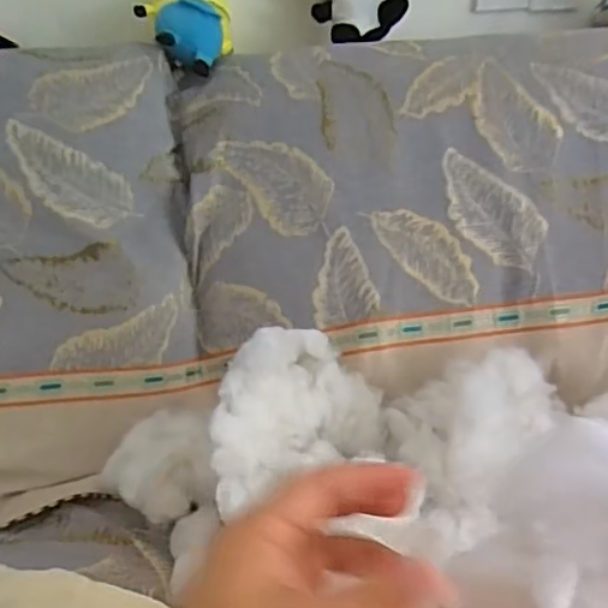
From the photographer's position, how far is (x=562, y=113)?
3.020 feet

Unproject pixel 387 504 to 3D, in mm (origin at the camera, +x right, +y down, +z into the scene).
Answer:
(36, 85, 285)

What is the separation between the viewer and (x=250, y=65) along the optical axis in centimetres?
96.1

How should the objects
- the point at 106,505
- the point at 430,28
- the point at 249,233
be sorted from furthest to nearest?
the point at 430,28
the point at 249,233
the point at 106,505

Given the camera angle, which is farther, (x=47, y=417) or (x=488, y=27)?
(x=488, y=27)

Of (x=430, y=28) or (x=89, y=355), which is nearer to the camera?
(x=89, y=355)

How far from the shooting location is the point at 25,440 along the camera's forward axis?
78.7 centimetres

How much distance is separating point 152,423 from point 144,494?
3.50 inches

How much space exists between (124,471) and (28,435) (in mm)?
149

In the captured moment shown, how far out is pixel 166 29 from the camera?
93.8 cm

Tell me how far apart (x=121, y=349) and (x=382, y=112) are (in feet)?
1.50

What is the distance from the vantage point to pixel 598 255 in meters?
0.88

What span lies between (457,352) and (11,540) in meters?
0.57

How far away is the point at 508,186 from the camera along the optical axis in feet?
2.91

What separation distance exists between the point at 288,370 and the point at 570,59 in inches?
23.93

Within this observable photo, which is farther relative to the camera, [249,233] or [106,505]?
[249,233]

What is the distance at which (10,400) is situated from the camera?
78.8 centimetres

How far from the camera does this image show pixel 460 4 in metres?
1.14

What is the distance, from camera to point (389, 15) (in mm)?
1030

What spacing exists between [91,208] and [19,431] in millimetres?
290

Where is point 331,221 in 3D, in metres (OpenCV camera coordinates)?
(0.034, -0.105, 0.856)

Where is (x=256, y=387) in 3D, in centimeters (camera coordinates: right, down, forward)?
(-4.6, 8.1, 64.2)

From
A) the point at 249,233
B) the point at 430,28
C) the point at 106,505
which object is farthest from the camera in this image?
the point at 430,28
